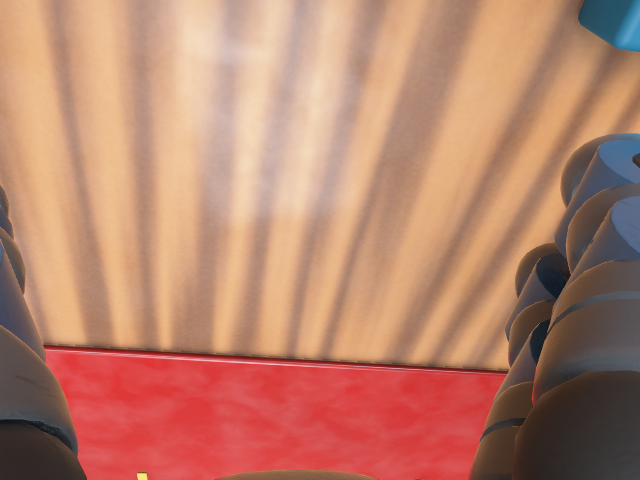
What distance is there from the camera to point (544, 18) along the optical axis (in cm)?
28.3

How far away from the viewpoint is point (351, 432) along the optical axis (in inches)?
21.90

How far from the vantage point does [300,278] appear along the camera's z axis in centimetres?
40.8

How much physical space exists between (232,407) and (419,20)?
411 millimetres

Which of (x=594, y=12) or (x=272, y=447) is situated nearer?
(x=594, y=12)

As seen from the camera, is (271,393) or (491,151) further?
(271,393)

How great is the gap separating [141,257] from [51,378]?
0.335 m

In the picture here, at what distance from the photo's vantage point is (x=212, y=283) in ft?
1.339

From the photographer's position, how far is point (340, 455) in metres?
0.590

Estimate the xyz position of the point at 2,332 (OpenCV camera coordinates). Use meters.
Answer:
(-0.043, 0.013, 0.067)

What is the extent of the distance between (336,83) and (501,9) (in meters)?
0.102

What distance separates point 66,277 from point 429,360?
341 mm

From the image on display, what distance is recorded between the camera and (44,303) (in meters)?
0.415

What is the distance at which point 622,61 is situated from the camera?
301 millimetres

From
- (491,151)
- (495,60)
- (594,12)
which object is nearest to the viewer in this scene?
(594,12)

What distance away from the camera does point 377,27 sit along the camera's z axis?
0.282 metres

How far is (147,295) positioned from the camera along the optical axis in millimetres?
414

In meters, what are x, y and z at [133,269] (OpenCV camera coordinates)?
(-0.151, 0.024, 0.395)

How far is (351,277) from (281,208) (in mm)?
92

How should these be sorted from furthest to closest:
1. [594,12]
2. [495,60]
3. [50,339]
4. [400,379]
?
1. [400,379]
2. [50,339]
3. [495,60]
4. [594,12]

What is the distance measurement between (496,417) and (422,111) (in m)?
0.258

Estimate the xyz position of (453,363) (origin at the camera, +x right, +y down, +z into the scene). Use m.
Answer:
(0.135, 0.125, 0.493)

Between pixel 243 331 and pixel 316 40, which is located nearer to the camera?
pixel 316 40
